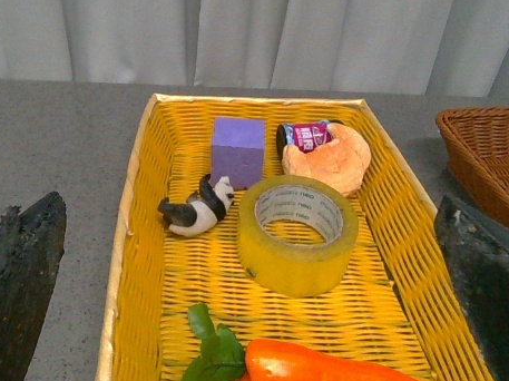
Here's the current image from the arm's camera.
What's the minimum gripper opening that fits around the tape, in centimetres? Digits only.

10.0

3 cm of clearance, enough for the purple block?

nope

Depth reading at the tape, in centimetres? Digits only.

37.3

